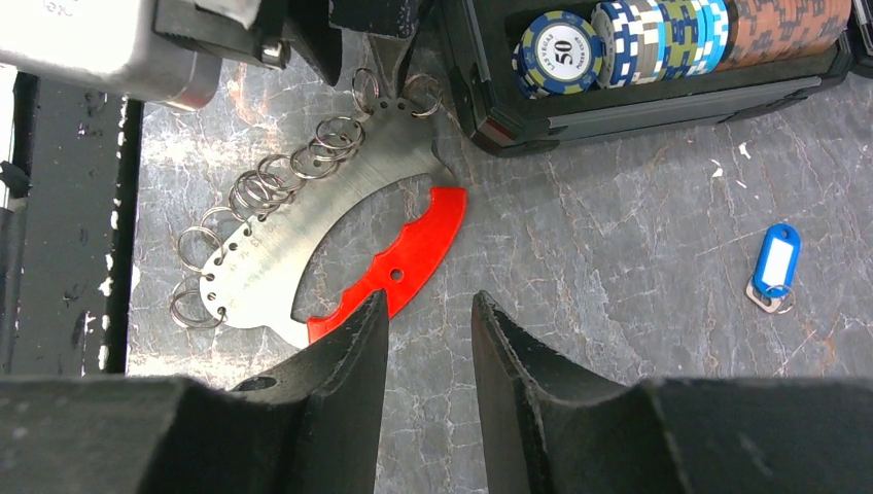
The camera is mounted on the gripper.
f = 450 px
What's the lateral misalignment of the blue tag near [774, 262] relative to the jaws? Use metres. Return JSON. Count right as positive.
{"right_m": 0.210}

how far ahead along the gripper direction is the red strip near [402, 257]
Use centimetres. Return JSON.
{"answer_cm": 6.4}

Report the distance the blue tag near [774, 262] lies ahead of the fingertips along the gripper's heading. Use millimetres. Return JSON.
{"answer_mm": 82}

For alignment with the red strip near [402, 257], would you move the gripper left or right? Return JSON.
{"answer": "left"}

